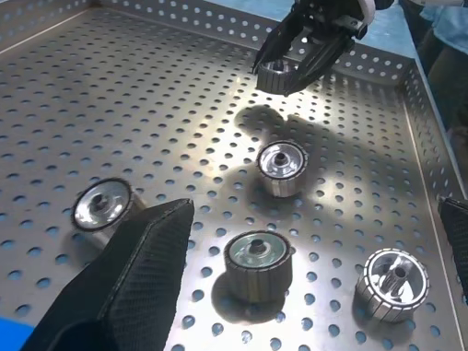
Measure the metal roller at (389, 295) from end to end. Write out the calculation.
True size ≈ 3.9 cm
Edge pixels: (379, 319), (407, 253)
Size in pixels = √((407 - 379)² + (319 - 253)²) = 72 px
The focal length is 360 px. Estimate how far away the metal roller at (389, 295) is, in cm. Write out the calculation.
Depth = focal length × true size / size in pixels = 360 × 3.9 / 72 = 19.5 cm
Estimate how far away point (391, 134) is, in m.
0.360
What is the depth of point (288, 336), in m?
0.184
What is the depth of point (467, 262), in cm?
8.9
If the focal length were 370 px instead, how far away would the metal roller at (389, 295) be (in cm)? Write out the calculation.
Depth = focal length × true size / size in pixels = 370 × 3.9 / 72 = 20.0 cm
